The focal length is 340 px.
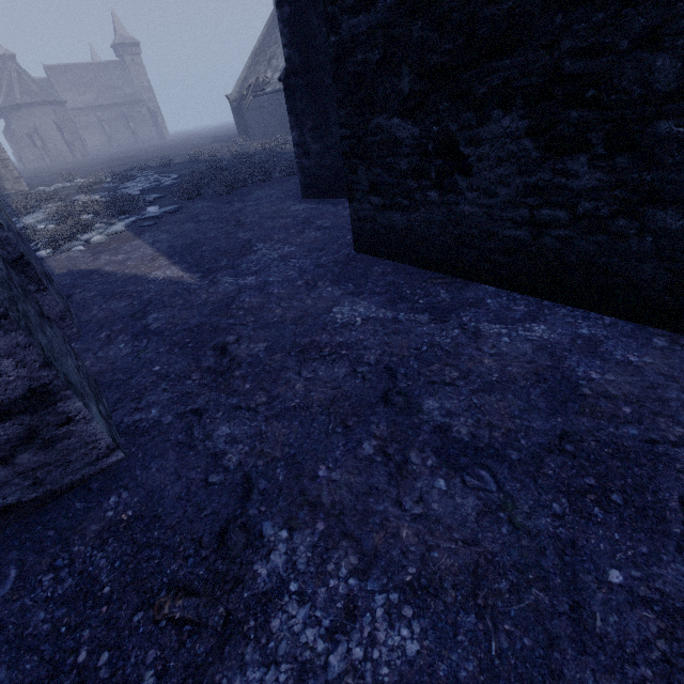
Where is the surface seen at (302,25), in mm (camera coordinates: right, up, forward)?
(-662, 5378, 5805)

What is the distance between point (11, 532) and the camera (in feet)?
6.38

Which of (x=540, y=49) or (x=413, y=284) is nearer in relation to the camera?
(x=540, y=49)

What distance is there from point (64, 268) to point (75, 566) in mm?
6050

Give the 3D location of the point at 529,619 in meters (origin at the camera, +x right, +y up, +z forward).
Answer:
(0.72, -1.07, 1.32)

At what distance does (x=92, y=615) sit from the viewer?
1.55 metres

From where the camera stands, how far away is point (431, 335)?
290 centimetres

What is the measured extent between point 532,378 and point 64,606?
9.40 ft

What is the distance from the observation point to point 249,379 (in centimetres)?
276

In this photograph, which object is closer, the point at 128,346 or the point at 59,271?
the point at 128,346

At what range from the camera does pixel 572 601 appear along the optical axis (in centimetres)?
135

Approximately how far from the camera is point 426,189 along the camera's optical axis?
3.39 metres

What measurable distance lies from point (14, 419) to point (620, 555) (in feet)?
9.70

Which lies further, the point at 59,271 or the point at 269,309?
the point at 59,271

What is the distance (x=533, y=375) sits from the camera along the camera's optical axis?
235 cm

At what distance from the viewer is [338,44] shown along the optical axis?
337 cm

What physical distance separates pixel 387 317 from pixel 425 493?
1.75 meters

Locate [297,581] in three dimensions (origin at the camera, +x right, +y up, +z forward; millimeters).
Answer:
(-199, -1078, 1537)

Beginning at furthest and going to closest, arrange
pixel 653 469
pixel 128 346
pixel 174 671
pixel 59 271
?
pixel 59 271 > pixel 128 346 > pixel 653 469 > pixel 174 671

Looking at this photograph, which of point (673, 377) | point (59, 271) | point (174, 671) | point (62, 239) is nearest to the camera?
point (174, 671)

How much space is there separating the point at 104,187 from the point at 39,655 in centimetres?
1881

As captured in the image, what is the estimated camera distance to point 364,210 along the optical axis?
13.7 ft

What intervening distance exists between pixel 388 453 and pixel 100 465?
182cm
